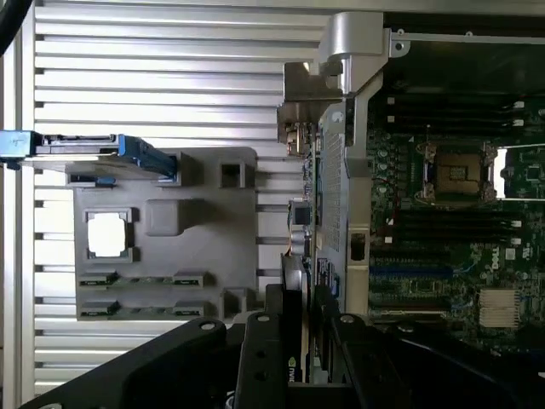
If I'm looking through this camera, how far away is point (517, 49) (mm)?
256 mm
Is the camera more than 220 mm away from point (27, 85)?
Yes
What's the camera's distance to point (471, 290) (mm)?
392 mm
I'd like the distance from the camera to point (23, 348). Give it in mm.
410 mm
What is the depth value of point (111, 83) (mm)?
406 mm
